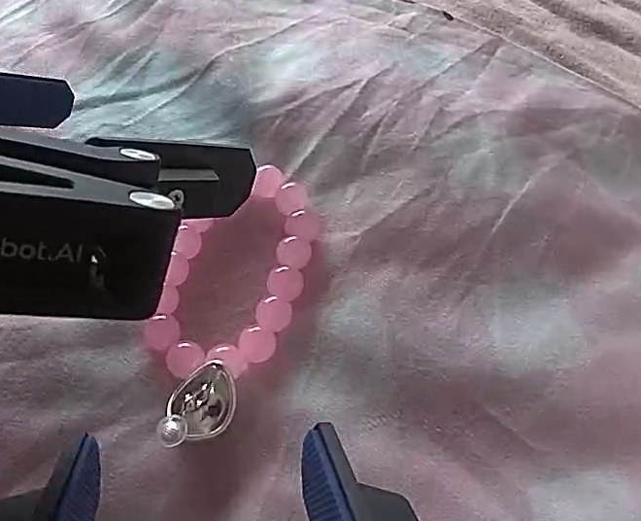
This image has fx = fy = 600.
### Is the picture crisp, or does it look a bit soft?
A bit soft and grainy

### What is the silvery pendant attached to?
A pink beaded bracelet

### Depth reading at the point at (306, 298) in m?
0.197 m.

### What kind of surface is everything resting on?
It's a wrinkled cloth in mottled pinkish and pale blue-green tones.

### Say the depth of the point at (199, 406). In m, please.
0.170 m.

